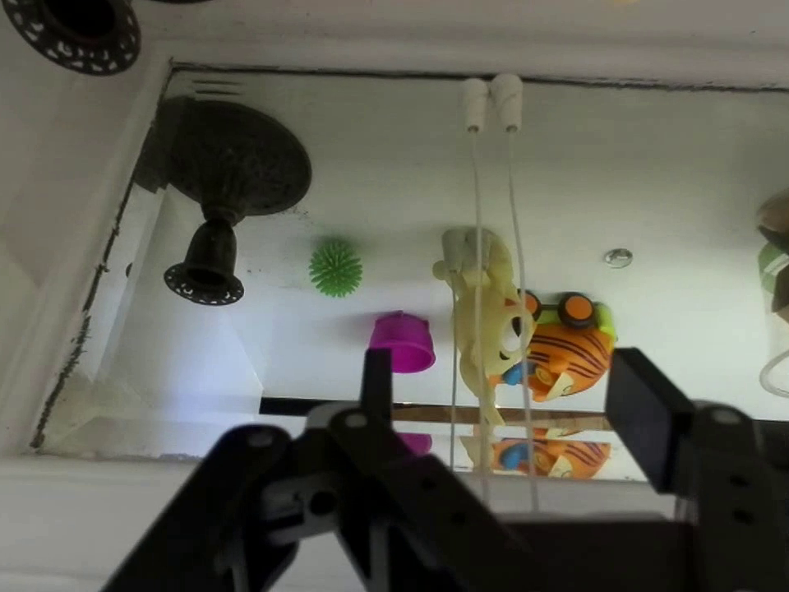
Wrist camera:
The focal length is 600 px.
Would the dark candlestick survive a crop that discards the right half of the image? yes
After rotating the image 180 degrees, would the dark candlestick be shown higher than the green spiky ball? no
